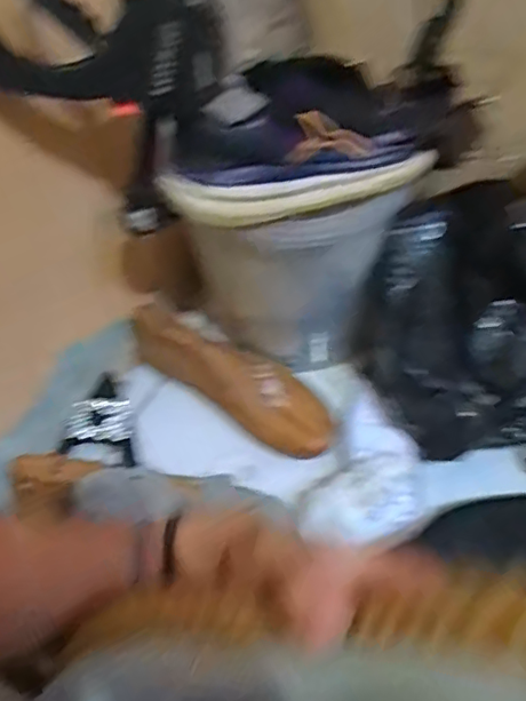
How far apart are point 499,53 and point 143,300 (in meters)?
0.437

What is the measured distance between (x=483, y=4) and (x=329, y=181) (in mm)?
251

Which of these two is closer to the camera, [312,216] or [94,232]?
[312,216]

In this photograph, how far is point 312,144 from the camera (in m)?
0.514

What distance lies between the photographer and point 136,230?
538mm

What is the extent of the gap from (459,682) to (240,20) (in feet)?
2.263

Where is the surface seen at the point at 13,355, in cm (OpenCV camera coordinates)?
(-23.0, 0.5, 59.2)

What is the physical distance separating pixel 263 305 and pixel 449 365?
0.193 metres

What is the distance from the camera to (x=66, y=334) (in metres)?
0.640

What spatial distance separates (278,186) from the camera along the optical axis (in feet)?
1.720

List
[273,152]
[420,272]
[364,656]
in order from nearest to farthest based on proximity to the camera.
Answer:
1. [364,656]
2. [273,152]
3. [420,272]

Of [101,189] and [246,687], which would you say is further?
[101,189]

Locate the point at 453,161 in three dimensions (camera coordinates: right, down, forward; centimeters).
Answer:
(15.8, -15.7, 55.0)

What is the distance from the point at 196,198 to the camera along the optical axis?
0.520 metres

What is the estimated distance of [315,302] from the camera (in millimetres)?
652

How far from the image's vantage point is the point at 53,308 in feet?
2.025

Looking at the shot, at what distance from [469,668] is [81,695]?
172 mm

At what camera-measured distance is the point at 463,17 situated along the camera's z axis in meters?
0.625

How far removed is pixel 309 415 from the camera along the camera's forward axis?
2.127ft

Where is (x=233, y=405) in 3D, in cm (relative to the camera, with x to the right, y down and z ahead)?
(-2.9, 5.4, 63.3)

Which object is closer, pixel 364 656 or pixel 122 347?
pixel 364 656

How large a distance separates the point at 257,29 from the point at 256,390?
0.390 meters

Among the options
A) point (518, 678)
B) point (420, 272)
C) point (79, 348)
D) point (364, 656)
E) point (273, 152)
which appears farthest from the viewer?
point (79, 348)
